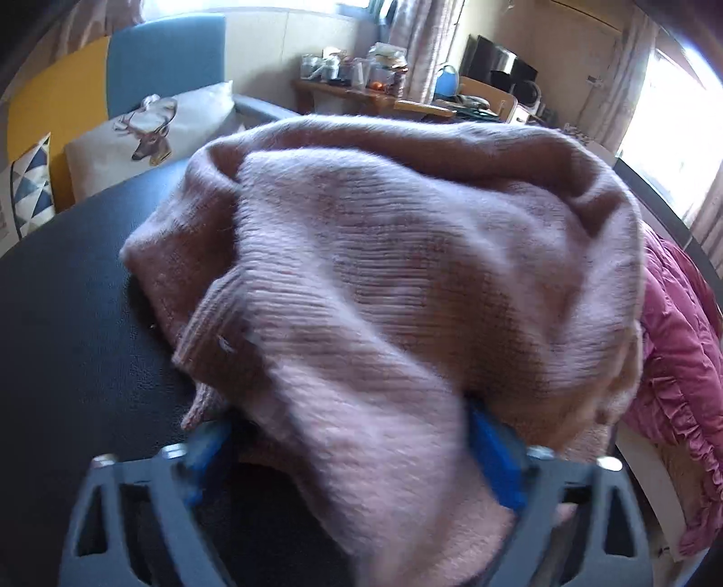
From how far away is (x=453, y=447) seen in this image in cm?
8.0

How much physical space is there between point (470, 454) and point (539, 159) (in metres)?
0.160

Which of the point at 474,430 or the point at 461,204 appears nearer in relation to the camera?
the point at 474,430

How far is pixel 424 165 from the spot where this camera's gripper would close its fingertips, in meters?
0.123

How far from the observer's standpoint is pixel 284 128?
0.138 metres

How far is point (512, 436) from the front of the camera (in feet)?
0.238

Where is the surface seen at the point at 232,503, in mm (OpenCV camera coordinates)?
(-53, 81, 90)

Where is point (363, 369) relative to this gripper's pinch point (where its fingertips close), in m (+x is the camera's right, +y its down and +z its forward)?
(0.001, -0.021, -0.051)

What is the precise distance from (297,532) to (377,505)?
5.4 cm

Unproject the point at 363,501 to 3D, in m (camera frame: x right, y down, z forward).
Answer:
(0.002, 0.051, 0.063)

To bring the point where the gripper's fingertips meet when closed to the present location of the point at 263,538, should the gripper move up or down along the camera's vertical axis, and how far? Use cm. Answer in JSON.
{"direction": "down", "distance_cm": 5.7}

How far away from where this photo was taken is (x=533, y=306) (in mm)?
90

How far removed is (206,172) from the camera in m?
0.124

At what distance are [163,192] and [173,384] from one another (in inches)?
8.73

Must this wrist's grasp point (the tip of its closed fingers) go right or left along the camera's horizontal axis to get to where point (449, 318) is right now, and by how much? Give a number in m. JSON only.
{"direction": "right", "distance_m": 0.031}

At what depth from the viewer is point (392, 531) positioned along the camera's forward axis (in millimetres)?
63

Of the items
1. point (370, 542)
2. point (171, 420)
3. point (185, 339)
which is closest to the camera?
point (370, 542)

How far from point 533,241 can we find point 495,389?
0.213 feet

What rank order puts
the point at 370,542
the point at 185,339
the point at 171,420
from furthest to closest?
the point at 171,420
the point at 185,339
the point at 370,542

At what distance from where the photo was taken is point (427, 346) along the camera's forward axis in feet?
0.299

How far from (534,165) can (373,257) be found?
0.121 m

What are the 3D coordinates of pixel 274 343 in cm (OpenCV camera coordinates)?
(-2.4, 0.9, 7.8)

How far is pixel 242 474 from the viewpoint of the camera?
0.099m

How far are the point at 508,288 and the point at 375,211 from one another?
0.058m

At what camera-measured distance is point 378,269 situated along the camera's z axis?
98mm

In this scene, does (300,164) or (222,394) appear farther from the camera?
(300,164)
